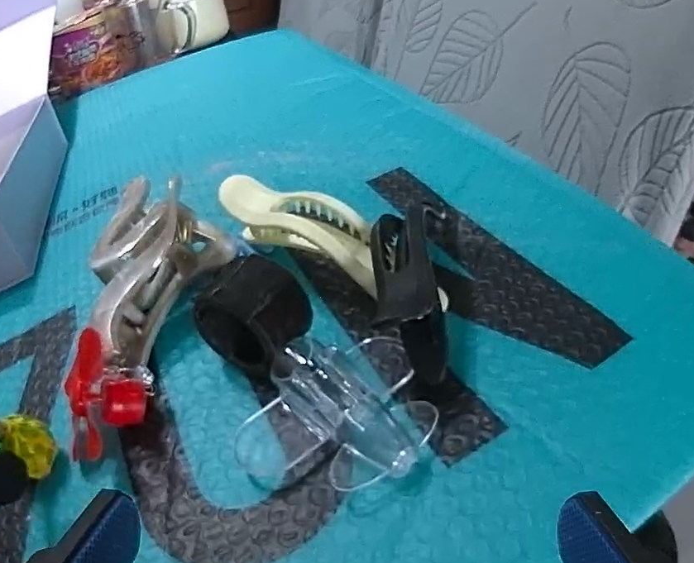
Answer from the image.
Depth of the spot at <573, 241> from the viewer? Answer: It's roughly 21.6cm from the lens.
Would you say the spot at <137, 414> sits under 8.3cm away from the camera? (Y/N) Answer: N
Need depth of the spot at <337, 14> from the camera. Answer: Somewhere near 76.8cm.
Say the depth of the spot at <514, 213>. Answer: Approximately 24.0cm.
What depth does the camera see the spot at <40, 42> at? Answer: Roughly 44.2cm from the viewpoint.
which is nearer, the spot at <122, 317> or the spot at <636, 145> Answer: Should be the spot at <122, 317>.
